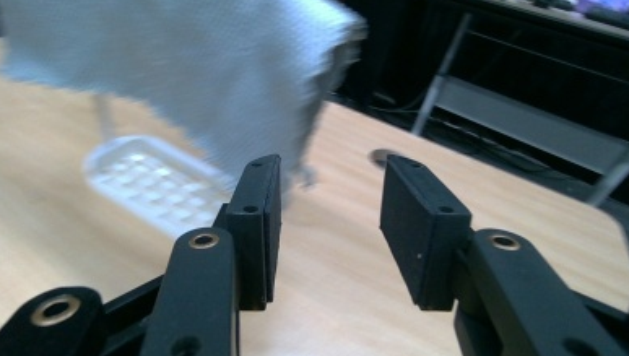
For the point at (190, 171) and the point at (504, 121), which is farther from the camera? -> the point at (504, 121)
Give me the depth of the point at (499, 160). Give it in centimetres. -> 181 cm
How much depth separates the point at (543, 116) from the point at (529, 80) in centimetres? -> 27 cm
The point at (504, 121) and the point at (44, 99): distance in centimetres? -> 156 cm
How far away does the point at (60, 153) sit from the point where this was shot in centimetres? -> 31 cm
how far is it the point at (60, 153) to the point at (529, 80)
Give it in centimetres. -> 189 cm
please estimate depth for the point at (44, 99)
Give it in centimetres. -> 38 cm
how far is the point at (499, 160) from the point at (543, 116) in real life
Give it in centimetres. -> 43 cm
